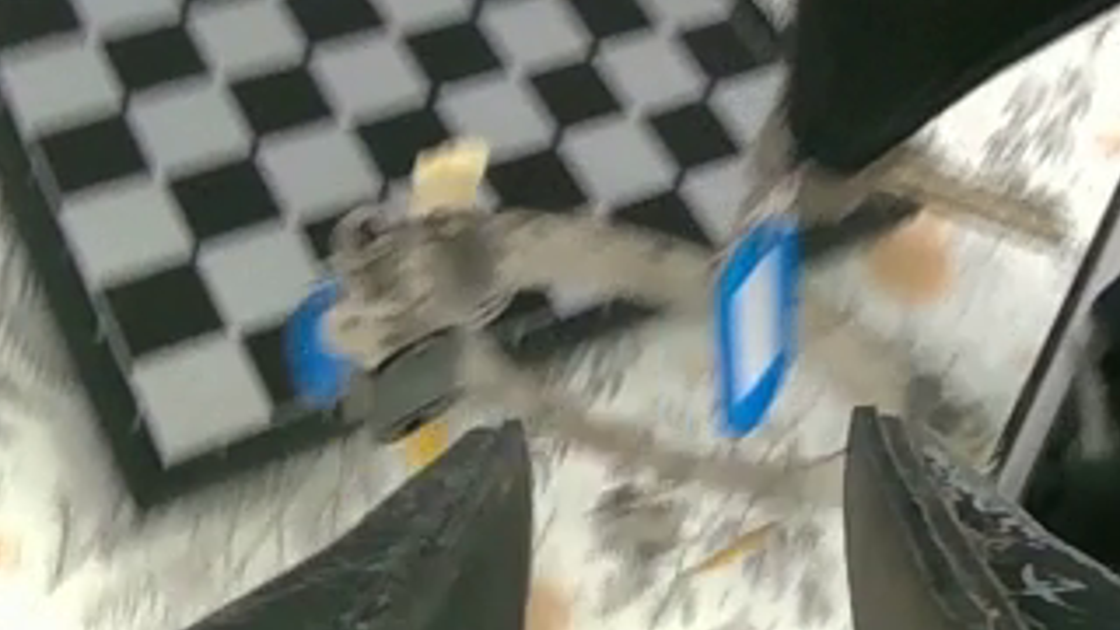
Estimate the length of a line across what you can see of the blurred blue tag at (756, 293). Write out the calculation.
Physical size ≈ 4.0 cm
Endpoints: (747, 437), (762, 210)
Size in the image = √((762 − 747)² + (437 − 210)²) = 227 px
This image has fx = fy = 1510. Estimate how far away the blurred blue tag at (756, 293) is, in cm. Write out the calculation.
Depth = focal length × physical size / size in the image = 1510 × 4.0 / 227 = 26.6 cm
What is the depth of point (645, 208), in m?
0.581
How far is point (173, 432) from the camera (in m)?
0.484
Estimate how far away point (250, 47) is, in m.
0.581
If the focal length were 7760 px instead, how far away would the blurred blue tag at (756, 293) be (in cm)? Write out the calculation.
Depth = focal length × physical size / size in the image = 7760 × 4.0 / 227 = 136.7 cm
